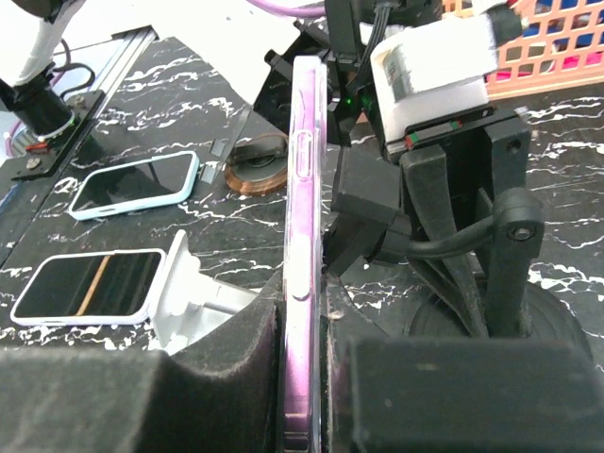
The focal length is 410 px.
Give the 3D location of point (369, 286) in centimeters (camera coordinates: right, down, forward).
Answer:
(5.5, 4.8, 32.5)

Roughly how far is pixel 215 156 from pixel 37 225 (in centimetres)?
23.3

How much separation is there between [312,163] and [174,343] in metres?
0.214

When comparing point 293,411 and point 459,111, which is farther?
point 459,111

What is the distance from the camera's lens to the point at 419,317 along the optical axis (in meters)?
0.278

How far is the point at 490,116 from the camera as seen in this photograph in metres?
0.212

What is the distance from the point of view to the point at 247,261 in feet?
1.241

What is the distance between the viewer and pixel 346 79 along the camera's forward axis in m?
0.292

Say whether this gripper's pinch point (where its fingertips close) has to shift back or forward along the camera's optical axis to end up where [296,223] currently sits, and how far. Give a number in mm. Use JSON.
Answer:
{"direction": "back", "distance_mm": 33}

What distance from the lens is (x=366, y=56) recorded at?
0.845 feet

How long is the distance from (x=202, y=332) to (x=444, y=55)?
241mm

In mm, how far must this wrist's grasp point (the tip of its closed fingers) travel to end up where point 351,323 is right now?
57

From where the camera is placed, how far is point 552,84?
39.9cm

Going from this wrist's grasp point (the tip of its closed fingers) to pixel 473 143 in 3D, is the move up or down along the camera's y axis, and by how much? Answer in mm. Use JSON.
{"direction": "up", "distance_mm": 64}

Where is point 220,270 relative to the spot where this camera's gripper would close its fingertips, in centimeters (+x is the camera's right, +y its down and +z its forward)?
(-7.6, 2.1, 23.2)

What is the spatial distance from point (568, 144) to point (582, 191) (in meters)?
0.056

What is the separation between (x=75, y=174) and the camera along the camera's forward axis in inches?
22.16

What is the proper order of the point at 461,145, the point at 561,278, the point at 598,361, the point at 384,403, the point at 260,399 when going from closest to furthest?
1. the point at 384,403
2. the point at 260,399
3. the point at 461,145
4. the point at 598,361
5. the point at 561,278

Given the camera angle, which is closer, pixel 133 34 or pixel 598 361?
pixel 598 361

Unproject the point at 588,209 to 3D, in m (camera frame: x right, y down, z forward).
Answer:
(0.228, -0.013, 0.310)

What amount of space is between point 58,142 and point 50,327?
33.2 centimetres

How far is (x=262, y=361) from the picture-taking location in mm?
80

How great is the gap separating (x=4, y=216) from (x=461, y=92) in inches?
22.80

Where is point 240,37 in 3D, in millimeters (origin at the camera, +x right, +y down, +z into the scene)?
(-45, -139, 303)

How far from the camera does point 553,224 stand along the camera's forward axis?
311mm

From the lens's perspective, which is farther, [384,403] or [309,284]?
[309,284]

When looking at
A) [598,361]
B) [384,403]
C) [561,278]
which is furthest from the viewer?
[561,278]
